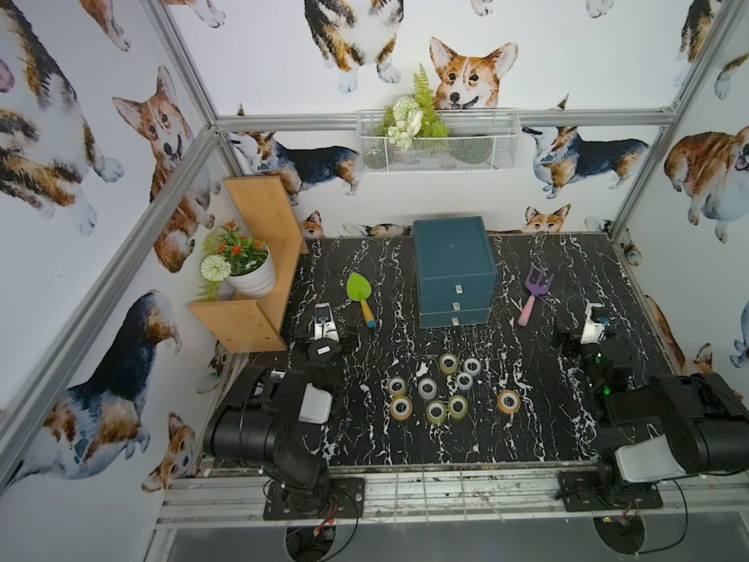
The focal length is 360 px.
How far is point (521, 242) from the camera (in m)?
1.236
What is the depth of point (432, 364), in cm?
94.9
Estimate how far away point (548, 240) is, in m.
1.237
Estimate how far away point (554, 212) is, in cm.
122.3
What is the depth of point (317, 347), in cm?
72.1
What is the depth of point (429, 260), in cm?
87.1
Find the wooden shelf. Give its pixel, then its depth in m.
(274, 216), 1.073 m
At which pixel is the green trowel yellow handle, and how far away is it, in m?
(358, 288), 1.100 m
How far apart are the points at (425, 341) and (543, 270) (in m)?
0.447
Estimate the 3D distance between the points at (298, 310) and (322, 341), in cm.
36.6
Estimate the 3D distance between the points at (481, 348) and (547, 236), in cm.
50.4
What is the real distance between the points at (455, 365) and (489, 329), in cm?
14.9
